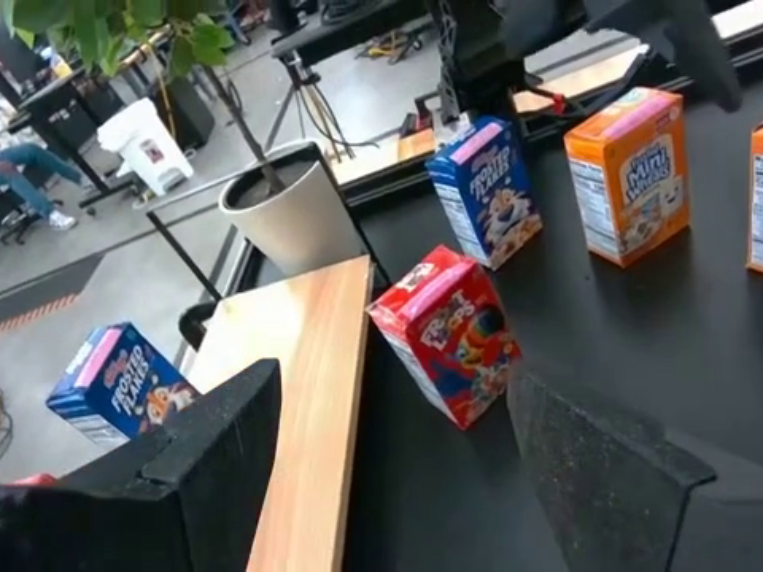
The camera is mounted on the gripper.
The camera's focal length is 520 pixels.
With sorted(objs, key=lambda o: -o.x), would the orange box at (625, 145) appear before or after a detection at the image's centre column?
before
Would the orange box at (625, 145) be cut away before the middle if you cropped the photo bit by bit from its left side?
no
